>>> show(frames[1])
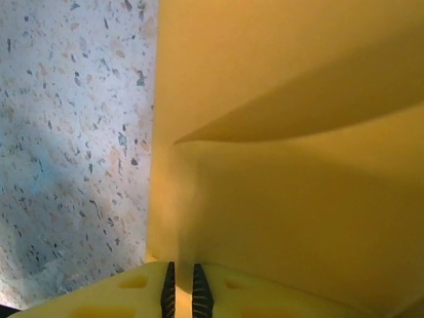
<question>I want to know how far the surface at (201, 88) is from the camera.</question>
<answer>76 mm</answer>
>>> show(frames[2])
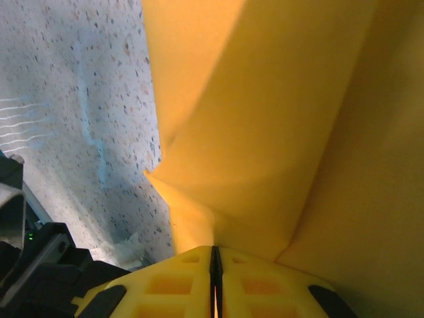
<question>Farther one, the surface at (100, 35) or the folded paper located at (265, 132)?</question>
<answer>The surface at (100, 35)</answer>
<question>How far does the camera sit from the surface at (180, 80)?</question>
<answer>82 mm</answer>
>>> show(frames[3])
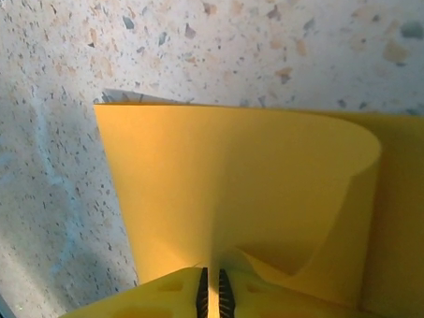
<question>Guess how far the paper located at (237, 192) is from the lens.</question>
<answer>81 mm</answer>
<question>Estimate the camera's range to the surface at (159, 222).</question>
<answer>106 mm</answer>
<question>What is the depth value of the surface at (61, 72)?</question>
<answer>121 mm</answer>
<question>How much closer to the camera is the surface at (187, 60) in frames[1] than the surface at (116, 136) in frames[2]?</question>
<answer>47 mm</answer>
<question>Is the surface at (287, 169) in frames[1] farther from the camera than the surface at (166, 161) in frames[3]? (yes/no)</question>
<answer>No</answer>
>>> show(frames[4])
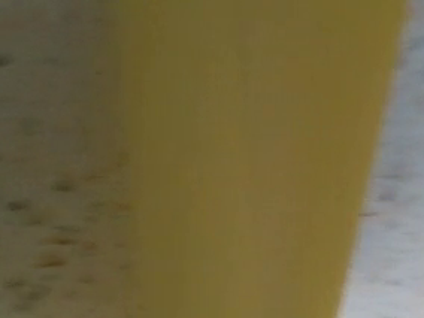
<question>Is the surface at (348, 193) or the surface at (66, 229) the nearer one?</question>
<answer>The surface at (66, 229)</answer>
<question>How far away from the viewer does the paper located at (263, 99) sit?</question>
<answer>100 mm</answer>
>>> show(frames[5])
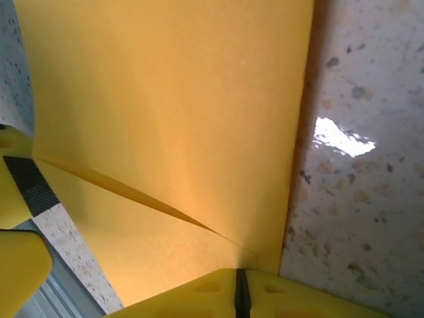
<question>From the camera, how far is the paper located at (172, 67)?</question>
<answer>78 mm</answer>
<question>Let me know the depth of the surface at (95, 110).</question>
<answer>107 mm</answer>
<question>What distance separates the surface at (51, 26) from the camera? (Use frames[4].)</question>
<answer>79 mm</answer>
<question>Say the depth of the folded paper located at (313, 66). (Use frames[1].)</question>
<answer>62 mm</answer>
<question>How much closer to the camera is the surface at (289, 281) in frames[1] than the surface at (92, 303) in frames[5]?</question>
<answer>144 mm</answer>
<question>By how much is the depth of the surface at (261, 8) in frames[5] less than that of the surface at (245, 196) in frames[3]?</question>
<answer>20 mm</answer>
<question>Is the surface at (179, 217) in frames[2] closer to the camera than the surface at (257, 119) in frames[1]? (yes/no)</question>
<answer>No</answer>
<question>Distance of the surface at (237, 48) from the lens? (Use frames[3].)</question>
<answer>68 mm</answer>
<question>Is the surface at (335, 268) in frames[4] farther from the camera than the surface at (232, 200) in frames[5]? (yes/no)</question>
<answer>Yes</answer>
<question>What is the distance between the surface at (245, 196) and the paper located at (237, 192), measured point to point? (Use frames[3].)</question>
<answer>2 mm</answer>
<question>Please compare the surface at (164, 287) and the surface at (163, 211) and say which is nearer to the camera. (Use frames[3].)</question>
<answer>The surface at (164, 287)</answer>
